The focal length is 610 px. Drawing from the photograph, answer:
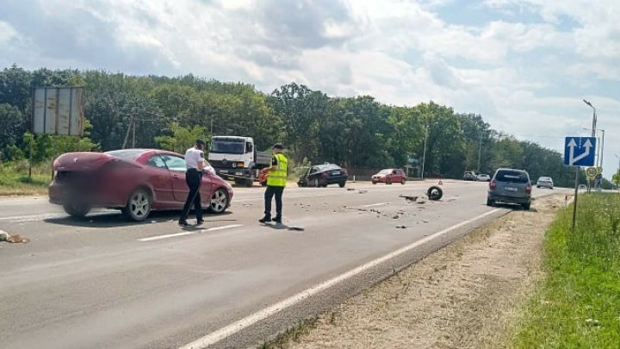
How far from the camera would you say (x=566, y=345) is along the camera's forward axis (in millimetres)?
5504

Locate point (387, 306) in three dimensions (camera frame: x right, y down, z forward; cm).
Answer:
(86, 146, 679)

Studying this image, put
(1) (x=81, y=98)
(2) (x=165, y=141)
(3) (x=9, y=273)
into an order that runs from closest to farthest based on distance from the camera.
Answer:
(3) (x=9, y=273), (1) (x=81, y=98), (2) (x=165, y=141)

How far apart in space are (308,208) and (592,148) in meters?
7.85

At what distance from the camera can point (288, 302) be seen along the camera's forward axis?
6680 millimetres

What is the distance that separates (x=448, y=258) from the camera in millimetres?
10445

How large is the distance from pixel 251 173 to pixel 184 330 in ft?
89.8

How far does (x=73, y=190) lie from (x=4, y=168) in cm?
1786

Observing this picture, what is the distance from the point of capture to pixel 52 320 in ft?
17.9

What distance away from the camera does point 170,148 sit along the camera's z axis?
47.6m

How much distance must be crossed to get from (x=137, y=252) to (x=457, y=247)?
6179mm

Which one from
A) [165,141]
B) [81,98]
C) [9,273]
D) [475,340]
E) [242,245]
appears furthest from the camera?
[165,141]

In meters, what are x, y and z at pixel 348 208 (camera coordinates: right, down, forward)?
(1.19, 1.07, 19.05)

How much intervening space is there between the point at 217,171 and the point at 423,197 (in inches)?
426

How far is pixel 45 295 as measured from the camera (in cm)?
620

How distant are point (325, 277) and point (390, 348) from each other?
2.93 m

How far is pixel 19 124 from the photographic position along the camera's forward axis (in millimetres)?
72312

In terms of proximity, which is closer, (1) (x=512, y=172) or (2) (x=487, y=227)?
(2) (x=487, y=227)

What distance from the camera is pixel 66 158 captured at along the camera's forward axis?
11734mm

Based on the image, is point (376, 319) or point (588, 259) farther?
point (588, 259)

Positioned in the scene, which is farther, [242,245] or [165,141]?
[165,141]

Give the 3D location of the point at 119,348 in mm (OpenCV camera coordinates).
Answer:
(-1517, 1383, 4883)

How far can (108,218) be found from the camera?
12242 mm
